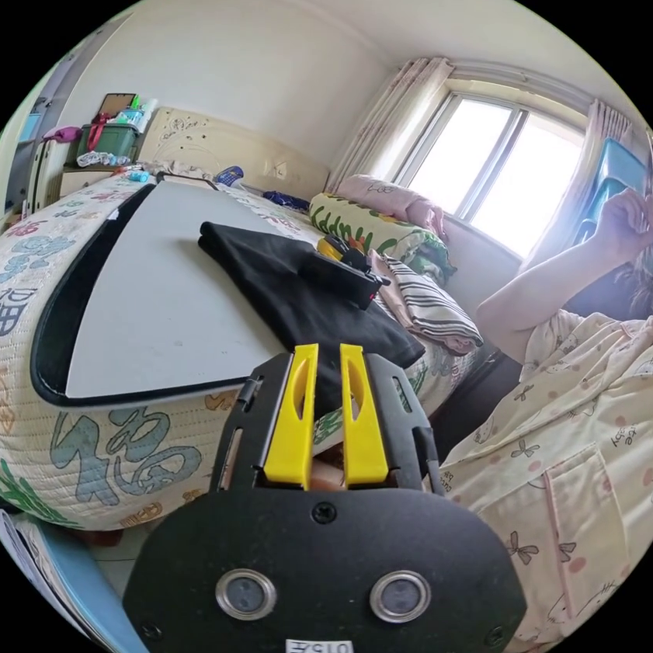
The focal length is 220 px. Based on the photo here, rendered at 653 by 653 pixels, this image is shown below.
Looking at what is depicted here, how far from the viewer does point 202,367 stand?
20.9 centimetres

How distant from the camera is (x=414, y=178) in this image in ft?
7.909

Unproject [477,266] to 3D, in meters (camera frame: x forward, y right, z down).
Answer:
(1.592, 1.307, -0.539)

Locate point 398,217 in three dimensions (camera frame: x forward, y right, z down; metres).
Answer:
(1.484, 0.537, -0.823)

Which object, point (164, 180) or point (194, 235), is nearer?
point (194, 235)

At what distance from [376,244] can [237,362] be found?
1373 millimetres

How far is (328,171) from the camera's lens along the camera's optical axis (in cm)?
305.2

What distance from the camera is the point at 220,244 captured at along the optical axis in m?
0.402

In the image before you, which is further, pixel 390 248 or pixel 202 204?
pixel 390 248

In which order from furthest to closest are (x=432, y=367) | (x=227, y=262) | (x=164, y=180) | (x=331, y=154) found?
(x=331, y=154), (x=164, y=180), (x=432, y=367), (x=227, y=262)

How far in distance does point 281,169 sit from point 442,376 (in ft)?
10.751

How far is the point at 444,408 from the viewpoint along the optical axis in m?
1.019

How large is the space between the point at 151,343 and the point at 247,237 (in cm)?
37.4

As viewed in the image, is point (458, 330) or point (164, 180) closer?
point (458, 330)

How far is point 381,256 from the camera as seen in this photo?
3.412 feet

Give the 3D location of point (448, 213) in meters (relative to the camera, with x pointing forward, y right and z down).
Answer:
(1.902, 1.257, -1.200)

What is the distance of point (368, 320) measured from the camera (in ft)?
1.461

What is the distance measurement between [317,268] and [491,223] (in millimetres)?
2357

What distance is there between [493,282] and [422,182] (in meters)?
1.715

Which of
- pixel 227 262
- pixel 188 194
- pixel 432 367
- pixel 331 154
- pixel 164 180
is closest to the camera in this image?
pixel 227 262

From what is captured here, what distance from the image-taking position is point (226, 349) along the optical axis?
0.813ft

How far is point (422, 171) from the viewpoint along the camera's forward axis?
2.303 m

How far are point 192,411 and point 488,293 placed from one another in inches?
79.55
